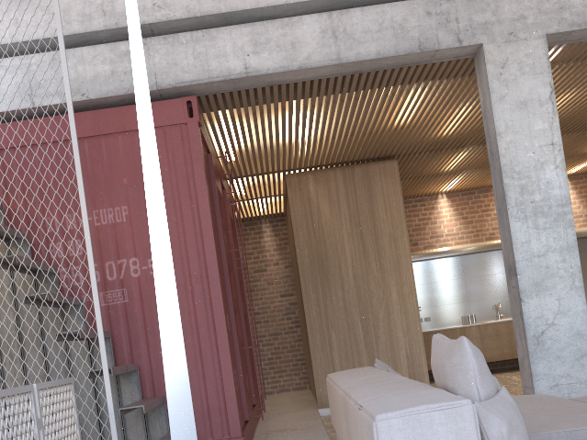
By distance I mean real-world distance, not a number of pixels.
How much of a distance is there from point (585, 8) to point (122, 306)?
4.56 meters

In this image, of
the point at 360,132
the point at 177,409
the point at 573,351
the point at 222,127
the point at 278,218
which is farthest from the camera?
the point at 278,218

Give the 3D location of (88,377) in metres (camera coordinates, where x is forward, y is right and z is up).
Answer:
(5.54, -1.44, -1.10)

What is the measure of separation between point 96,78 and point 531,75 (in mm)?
3588

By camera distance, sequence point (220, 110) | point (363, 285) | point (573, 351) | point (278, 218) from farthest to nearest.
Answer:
point (278, 218) > point (363, 285) > point (220, 110) > point (573, 351)

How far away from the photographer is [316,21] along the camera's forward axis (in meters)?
6.92

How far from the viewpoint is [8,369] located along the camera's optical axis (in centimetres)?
649

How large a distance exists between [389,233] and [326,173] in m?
1.14

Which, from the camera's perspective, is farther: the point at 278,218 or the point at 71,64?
the point at 278,218

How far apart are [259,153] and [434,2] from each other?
3.25 metres

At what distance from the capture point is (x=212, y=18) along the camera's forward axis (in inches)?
276

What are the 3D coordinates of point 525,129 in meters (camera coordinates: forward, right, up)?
(6.80, 1.91, 0.74)

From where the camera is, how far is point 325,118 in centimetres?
853

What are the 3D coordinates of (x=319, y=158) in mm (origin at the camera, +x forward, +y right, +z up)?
(10334, 322, 761)

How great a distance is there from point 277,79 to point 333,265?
398cm

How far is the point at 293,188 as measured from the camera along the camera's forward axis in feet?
35.1

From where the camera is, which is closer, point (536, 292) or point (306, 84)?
point (536, 292)

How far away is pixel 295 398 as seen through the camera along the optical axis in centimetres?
1262

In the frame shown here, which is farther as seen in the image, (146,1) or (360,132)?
(360,132)

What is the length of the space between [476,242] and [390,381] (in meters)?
11.3

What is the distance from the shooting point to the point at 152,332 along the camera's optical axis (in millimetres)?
6652

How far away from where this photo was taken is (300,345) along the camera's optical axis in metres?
14.3

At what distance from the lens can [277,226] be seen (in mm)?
14630
